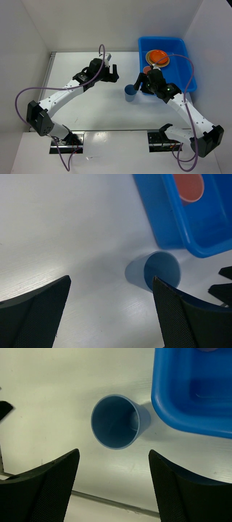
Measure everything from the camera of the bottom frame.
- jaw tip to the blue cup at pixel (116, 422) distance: 160 millimeters
